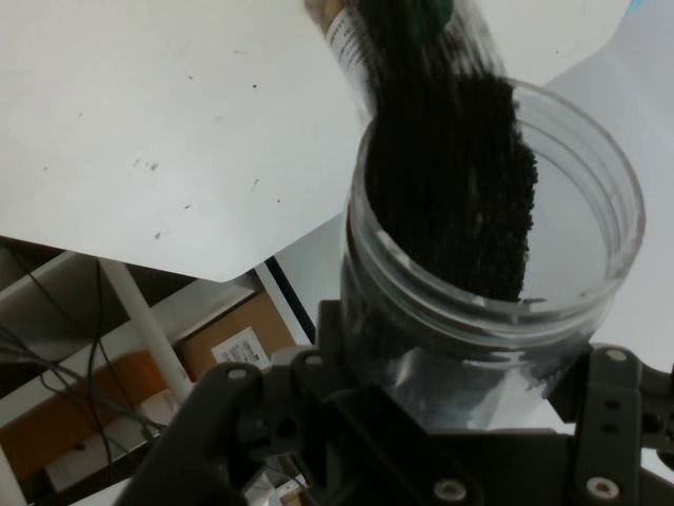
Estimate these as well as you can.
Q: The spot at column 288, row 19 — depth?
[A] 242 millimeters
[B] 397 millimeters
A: [B]
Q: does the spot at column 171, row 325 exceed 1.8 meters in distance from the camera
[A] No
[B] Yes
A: [A]
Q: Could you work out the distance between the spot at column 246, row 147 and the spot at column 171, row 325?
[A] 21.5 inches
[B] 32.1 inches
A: [B]
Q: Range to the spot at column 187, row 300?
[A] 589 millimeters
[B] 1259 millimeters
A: [B]
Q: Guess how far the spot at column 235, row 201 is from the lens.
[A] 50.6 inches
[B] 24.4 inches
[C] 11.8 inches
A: [B]
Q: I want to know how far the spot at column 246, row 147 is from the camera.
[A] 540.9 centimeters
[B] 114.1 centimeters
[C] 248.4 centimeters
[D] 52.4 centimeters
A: [D]
